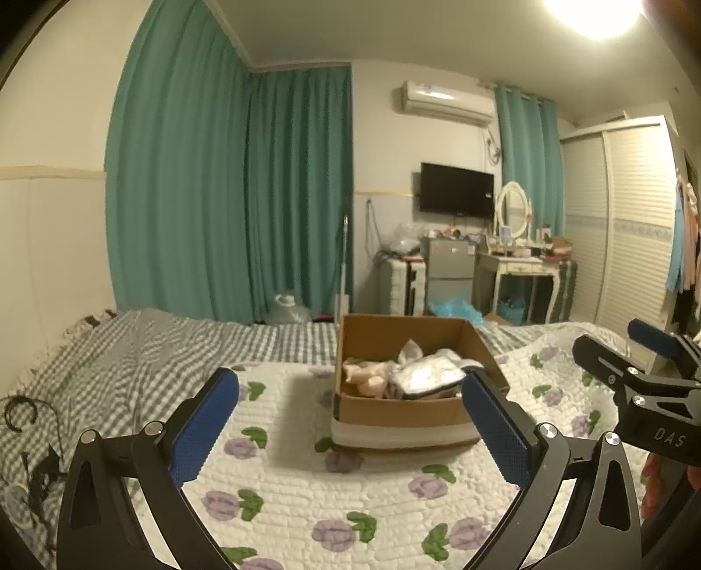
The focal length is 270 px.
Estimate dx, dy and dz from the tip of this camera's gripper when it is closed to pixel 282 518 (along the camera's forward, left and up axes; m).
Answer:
(0.081, 0.071, -0.205)

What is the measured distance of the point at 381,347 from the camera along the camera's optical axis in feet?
1.46

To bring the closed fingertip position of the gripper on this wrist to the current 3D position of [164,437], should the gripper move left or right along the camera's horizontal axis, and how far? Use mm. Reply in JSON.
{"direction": "left", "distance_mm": 56}

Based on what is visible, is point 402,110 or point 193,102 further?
point 402,110

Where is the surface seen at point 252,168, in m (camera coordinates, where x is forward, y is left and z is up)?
(1.969, 0.796, 1.053)

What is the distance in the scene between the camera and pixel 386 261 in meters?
1.98

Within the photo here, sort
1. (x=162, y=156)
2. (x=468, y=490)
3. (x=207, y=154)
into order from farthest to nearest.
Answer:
1. (x=207, y=154)
2. (x=162, y=156)
3. (x=468, y=490)

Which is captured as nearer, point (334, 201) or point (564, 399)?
point (564, 399)

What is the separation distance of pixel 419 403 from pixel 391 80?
8.455 feet

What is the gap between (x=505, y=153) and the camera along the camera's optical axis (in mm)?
1956

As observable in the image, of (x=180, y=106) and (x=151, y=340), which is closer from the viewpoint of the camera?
(x=151, y=340)

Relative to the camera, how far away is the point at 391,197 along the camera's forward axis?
211.3 centimetres

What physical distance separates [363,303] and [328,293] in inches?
12.28

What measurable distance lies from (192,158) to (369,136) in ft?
4.74

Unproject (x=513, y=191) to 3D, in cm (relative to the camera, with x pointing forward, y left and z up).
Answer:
(201.8, -151.3, 95.3)

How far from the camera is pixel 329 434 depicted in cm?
33.8

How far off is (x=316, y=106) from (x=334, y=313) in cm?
181.0

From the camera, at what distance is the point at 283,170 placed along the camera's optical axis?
6.751ft

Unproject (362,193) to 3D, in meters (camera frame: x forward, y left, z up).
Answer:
(2.111, -0.121, 0.837)

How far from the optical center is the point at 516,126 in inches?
72.43

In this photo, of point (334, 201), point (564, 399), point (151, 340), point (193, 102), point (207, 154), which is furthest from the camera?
point (334, 201)

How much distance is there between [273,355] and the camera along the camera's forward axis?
518 mm

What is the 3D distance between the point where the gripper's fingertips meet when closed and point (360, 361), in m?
0.33

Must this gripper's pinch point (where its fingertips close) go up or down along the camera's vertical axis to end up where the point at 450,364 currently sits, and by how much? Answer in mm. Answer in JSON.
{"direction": "down", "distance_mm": 47}

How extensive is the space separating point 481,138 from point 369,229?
1394 mm

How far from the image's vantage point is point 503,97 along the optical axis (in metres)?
1.76

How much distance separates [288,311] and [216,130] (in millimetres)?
1289
